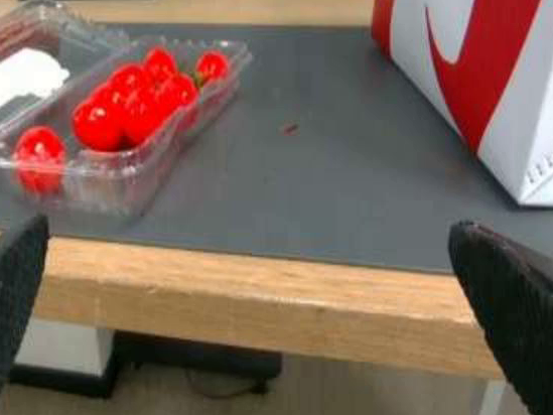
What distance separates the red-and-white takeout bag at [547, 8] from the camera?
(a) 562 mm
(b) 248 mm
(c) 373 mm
(b)
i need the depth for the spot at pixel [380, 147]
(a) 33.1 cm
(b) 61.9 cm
(a)
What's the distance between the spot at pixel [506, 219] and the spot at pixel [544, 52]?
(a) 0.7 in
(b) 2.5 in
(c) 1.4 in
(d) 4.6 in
(b)
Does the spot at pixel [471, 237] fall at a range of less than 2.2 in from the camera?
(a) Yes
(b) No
(b)
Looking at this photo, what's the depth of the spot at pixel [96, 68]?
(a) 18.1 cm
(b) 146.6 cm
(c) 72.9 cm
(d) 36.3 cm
(d)
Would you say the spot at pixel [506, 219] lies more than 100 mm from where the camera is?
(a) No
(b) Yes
(b)
